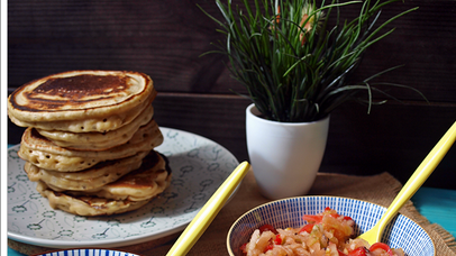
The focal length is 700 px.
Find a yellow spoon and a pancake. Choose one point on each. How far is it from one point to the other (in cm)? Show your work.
Yellow spoon: pixel (180, 249), depth ≈ 42.2 cm
Pancake: pixel (80, 96), depth ≈ 52.6 cm
Gap in the image plane ≈ 13.6 cm
Depth gap = 52.6 − 42.2 = 10.4 cm
Distance = √(gap in the image plane² + depth gap²) = √(13.6² + 10.4²) = 17.1 cm
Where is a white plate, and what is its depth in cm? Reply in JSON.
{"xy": [125, 227], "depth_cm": 51.8}
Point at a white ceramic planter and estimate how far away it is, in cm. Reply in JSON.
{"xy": [284, 154], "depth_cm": 57.6}
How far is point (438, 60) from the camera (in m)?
0.616
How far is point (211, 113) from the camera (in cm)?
68.4
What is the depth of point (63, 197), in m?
0.525
